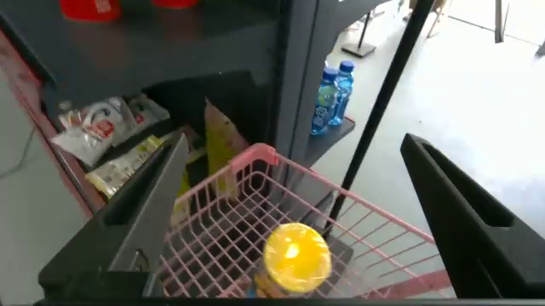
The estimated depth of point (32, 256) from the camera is 1025 millimetres.
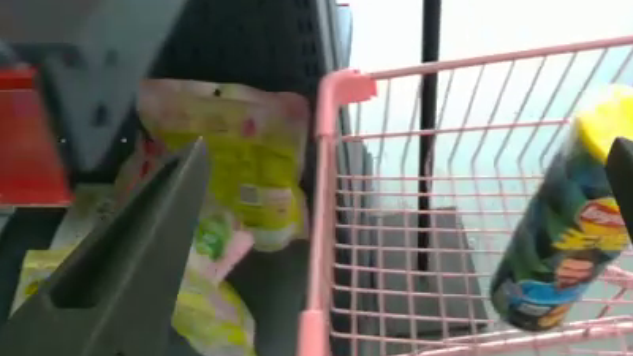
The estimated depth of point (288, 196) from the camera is 520 millimetres.
